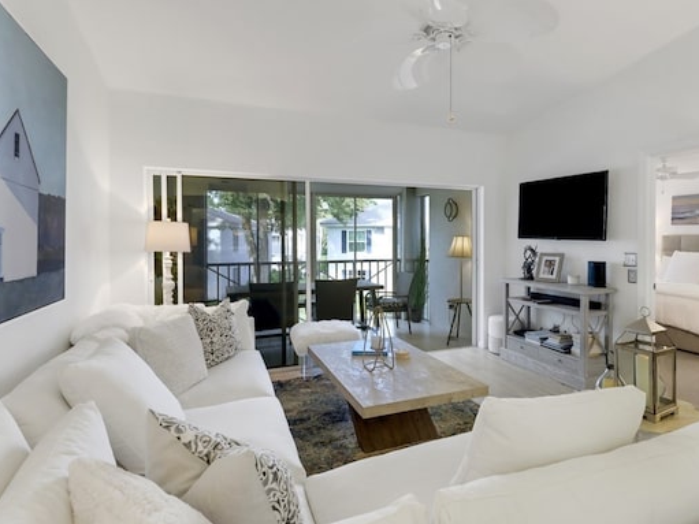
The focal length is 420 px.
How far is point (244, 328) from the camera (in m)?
3.230
